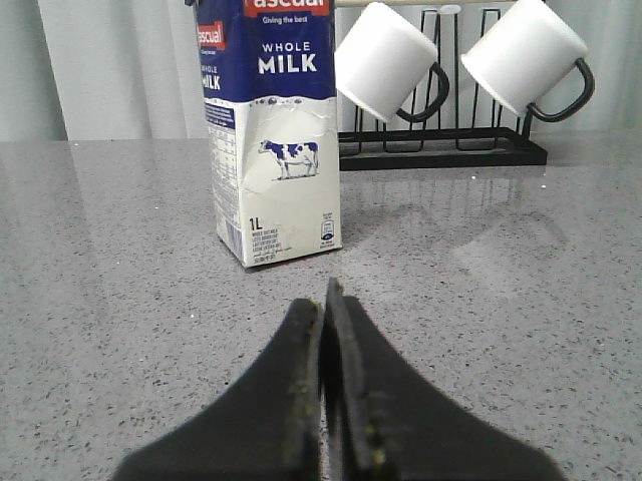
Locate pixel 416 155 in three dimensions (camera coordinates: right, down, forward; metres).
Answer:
(0.105, -0.069, 0.542)

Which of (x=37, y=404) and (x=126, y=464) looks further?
(x=37, y=404)

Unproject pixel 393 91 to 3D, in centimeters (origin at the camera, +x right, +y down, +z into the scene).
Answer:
(7.1, -12.6, 48.8)

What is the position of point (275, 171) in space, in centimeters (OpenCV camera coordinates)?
(-3.0, -3.0, 31.4)

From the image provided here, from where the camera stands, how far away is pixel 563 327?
26.7cm

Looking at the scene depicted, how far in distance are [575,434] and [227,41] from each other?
0.259m

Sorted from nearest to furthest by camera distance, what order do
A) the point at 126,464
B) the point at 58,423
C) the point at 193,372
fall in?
the point at 126,464 → the point at 58,423 → the point at 193,372

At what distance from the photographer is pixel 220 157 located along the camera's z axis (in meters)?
0.329

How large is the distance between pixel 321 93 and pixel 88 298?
0.640ft

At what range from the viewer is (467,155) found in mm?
543

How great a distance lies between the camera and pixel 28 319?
0.293m

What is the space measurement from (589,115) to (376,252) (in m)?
0.531

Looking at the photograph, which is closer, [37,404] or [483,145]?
[37,404]

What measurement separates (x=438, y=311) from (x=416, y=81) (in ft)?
0.949

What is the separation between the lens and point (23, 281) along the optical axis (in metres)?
0.337

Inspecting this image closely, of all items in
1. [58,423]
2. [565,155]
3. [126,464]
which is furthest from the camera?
[565,155]

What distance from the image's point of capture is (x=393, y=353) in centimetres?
8.9

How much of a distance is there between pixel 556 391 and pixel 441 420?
18.5 centimetres

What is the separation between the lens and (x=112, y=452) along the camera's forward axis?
19.9 centimetres

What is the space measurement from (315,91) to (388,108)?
209mm

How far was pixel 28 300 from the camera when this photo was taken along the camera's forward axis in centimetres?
31.3

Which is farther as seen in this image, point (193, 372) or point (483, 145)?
point (483, 145)

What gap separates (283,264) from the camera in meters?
0.344
